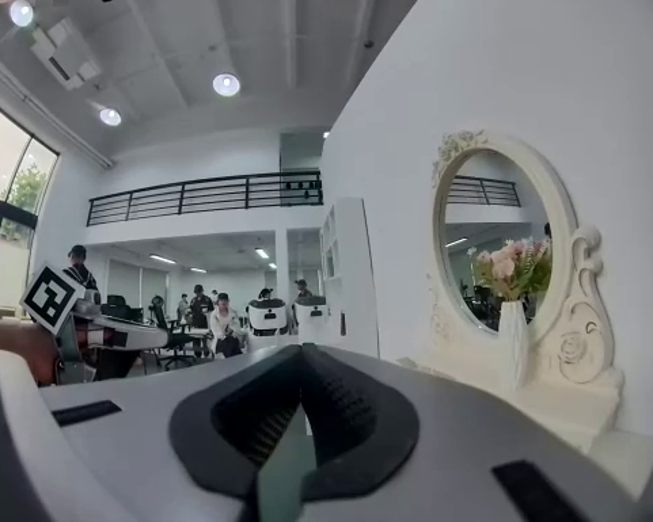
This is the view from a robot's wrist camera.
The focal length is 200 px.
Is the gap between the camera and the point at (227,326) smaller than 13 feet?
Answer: yes
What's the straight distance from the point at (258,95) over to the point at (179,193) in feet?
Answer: The point at (258,95) and the point at (179,193) sit about 10.0 feet from each other.
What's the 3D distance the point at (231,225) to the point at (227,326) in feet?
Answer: Measured in 3D, the distance from the point at (231,225) to the point at (227,326) is 6.3 feet.
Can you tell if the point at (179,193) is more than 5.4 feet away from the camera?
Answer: yes
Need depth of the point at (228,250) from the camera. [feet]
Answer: The point at (228,250) appears at a camera distance of 14.4 feet.
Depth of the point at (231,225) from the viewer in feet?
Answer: The distance from the camera to the point at (231,225) is 11.5 feet.
